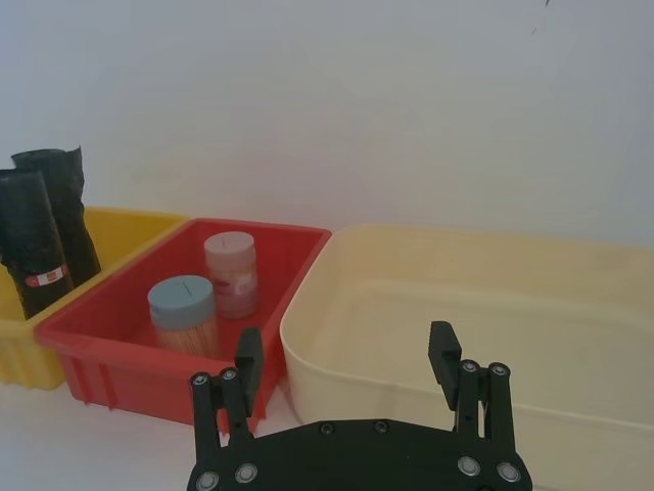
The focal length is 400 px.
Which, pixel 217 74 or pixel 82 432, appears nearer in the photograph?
pixel 82 432

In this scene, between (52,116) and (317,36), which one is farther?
(52,116)

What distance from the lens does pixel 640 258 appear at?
359 mm

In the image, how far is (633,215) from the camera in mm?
401

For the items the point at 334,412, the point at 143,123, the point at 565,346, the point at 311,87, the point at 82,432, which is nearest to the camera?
the point at 334,412

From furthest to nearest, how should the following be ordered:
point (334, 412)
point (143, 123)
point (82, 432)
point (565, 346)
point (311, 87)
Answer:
point (143, 123), point (311, 87), point (565, 346), point (82, 432), point (334, 412)

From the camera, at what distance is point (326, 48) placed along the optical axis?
40.8 cm

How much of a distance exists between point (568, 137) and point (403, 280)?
0.712 ft

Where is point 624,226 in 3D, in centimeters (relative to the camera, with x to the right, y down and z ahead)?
(30.8, -2.0, 40.8)

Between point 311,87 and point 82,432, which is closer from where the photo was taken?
point 82,432

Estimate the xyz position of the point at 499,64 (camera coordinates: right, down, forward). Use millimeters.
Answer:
(163, -168, 371)

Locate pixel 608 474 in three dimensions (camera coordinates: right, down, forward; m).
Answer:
(0.152, 0.122, 0.213)

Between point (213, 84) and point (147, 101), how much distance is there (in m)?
0.101

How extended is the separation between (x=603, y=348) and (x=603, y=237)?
131 mm

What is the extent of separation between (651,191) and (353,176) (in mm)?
296

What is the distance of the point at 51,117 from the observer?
564 mm

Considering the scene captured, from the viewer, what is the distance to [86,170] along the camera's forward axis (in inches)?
23.33

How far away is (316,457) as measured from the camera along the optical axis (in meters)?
0.104

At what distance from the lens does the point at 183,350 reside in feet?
1.021

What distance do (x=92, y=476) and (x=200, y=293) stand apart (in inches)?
5.43

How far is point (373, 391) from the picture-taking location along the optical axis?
22.2 centimetres

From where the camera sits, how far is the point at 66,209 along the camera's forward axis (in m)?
0.400

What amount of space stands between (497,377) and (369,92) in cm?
34.6
